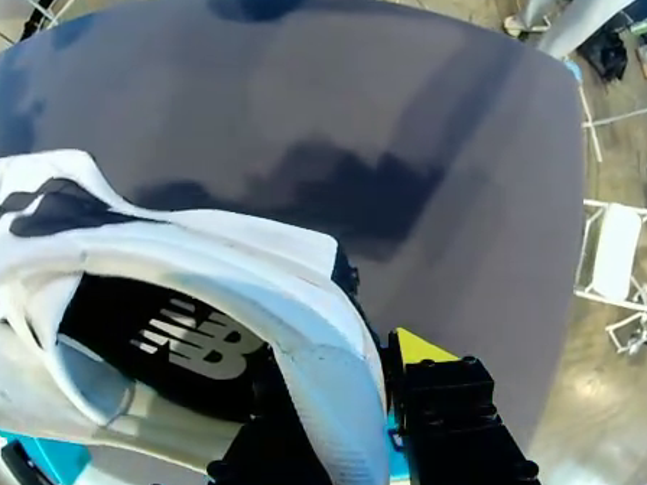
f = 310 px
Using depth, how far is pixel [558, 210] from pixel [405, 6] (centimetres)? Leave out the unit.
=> 43.2
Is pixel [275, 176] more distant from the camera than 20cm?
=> Yes.
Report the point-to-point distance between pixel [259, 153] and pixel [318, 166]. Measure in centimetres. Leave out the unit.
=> 8.0
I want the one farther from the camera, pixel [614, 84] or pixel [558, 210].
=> pixel [614, 84]
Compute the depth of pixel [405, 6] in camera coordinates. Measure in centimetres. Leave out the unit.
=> 36.5
